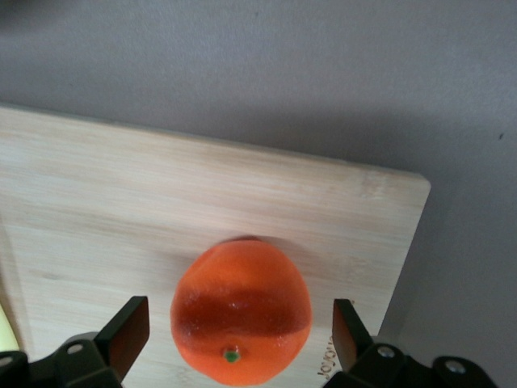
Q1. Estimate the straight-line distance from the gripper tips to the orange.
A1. 2.1 cm

